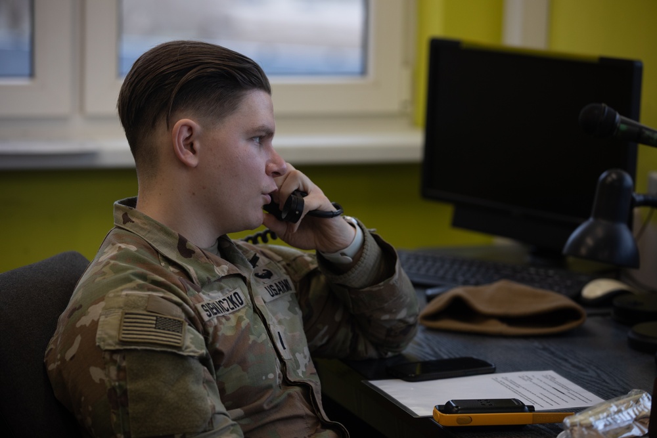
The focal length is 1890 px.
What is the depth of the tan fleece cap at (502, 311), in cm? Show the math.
Edge pixels: (425, 306), (585, 316)
Physical size parallel to the image plane ~ 27.7 cm
Size in pixels = sqrt((585 - 425)**2 + (316 - 306)**2) = 160 px
Depth = focal length * physical size / size in pixels = 1890 * 27.7 / 160 = 327.2 cm
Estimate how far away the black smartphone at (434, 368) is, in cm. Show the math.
Edge pixels: (388, 375), (493, 364)
Physical size parallel to the image plane ~ 16.7 cm
Size in pixels = sqrt((493 - 388)**2 + (375 - 364)**2) = 106 px
Depth = focal length * physical size / size in pixels = 1890 * 16.7 / 106 = 297.8 cm
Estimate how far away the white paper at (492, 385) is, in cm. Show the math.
Edge pixels: (366, 382), (602, 400)
Physical size parallel to the image plane ~ 36.7 cm
Size in pixels = sqrt((602 - 366)**2 + (400 - 382)**2) = 237 px
Depth = focal length * physical size / size in pixels = 1890 * 36.7 / 237 = 292.7 cm
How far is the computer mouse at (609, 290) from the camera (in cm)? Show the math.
Edge pixels: (579, 294), (634, 290)
Physical size parallel to the image plane ~ 9.8 cm
Size in pixels = sqrt((634 - 579)**2 + (294 - 290)**2) = 55 px
Depth = focal length * physical size / size in pixels = 1890 * 9.8 / 55 = 336.8 cm
